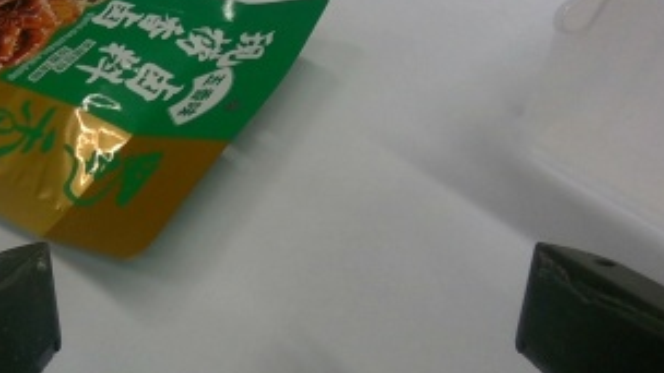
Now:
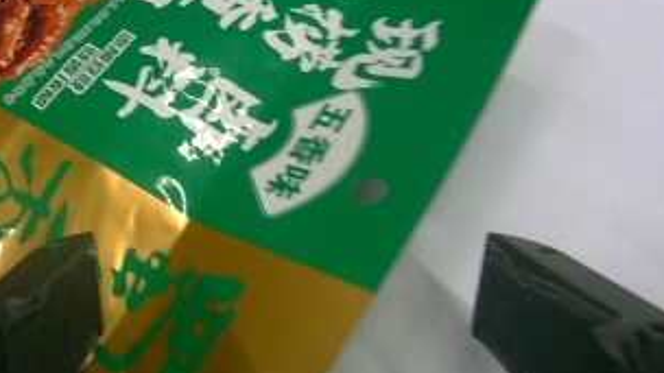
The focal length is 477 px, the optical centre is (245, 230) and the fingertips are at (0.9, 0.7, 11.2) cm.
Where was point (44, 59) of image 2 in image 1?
[34, 55]
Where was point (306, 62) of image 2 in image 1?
[202, 56]
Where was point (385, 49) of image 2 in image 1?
[245, 46]
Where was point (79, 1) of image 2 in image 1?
[56, 25]
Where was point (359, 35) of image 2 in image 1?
[232, 42]
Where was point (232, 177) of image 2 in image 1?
[157, 112]
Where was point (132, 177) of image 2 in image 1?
[95, 113]
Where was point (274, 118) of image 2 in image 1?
[182, 83]
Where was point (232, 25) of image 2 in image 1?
[157, 36]
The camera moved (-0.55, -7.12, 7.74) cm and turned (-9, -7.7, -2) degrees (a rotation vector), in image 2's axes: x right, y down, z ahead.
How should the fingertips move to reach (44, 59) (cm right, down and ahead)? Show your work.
In image 1: (34, 55)
Lens distortion: small
Without the rotation = (34, 55) rotated by (9, 7.7, 2) degrees = (102, -31)
Parallax in y = -31 - 59 = -90 px
Pixels from centre = -31 - 230 = -261 px
Depth = (focal length * move down - pixels from centre * move ahead) / parallax = (477 * (-7.12) - (-261) * 7.74) / (-90) = (-3396.24 - (-2020.14)) / (-90) = -1376.1 / (-90) = 15.3 cm
Right of the camera = (x - centre x) * depth / focal length = (44 - 245) * 15.3 / 477 = -6.4 cm
Down from the camera = (y - centre y) * depth / focal length = (59 - 230) * 15.3 / 477 = -5.5 cm
From the fingertips = (right, down, depth) - fingertips = (-6.4, -5.5, 15.3) - (0.9, 0.7, 11.2) = (-7.3, -6.2, 4.1) cm
Between the fingers? no
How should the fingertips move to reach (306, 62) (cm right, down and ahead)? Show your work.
In image 1: (202, 56)
Lens distortion: small
Without the rotation = (202, 56) rotated by (9, 7.7, 2) degrees = (273, -35)
Parallax in y = -35 - 62 = -97 px
Pixels from centre = -35 - 230 = -265 px
Depth = (focal length * move down - pixels from centre * move ahead) / parallax = (477 * (-7.12) - (-265) * 7.74) / (-97) = (-3396.24 - (-2051.1)) / (-97) = -1345.14 / (-97) = 13.9 cm
Right of the camera = (x - centre x) * depth / focal length = (306 - 245) * 13.9 / 477 = 1.8 cm
Down from the camera = (y - centre y) * depth / focal length = (62 - 230) * 13.9 / 477 = -4.9 cm
From the fingertips = (right, down, depth) - fingertips = (1.8, -4.9, 13.9) - (0.9, 0.7, 11.2) = (0.9, -5.6, 2.7) cm
Between the fingers? no
